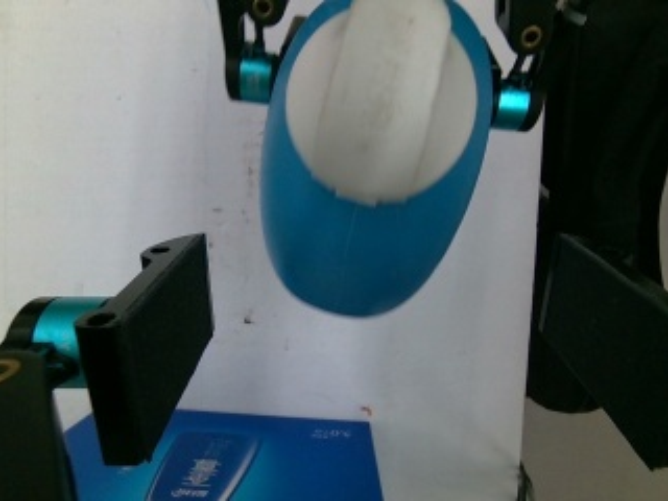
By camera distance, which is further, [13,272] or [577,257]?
[13,272]

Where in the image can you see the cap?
(380, 99)

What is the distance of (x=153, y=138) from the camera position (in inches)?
15.88

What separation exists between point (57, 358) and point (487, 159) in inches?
15.40

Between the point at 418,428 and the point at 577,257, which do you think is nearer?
the point at 577,257

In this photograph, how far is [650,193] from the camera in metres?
0.400

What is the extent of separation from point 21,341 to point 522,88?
0.139 metres

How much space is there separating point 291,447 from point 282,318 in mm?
109

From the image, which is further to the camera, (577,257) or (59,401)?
(59,401)

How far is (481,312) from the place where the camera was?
16.21 inches

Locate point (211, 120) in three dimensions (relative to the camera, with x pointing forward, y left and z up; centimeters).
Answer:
(40.2, 10.8, 11.6)

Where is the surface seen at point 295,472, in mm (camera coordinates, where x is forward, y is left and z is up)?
(321, 27, -158)

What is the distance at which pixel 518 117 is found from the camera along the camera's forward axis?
13.8 cm

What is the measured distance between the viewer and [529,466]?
3.678 feet

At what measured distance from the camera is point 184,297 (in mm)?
92

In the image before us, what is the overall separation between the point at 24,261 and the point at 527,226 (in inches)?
17.91

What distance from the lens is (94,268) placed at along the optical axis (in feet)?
1.339

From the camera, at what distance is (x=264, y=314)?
0.411 meters

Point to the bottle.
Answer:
[353,257]
